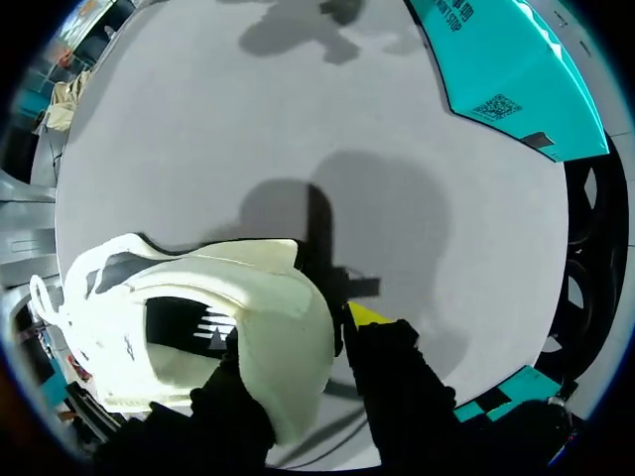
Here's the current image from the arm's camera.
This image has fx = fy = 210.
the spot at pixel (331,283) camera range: 6.4 in.
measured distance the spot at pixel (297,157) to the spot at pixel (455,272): 6.9 in.
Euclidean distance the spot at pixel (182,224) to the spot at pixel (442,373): 12.3 in.
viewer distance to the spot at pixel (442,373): 6.8 in.
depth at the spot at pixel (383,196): 6.3 in.
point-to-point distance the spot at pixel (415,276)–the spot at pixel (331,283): 2.8 in.
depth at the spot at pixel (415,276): 6.5 in.
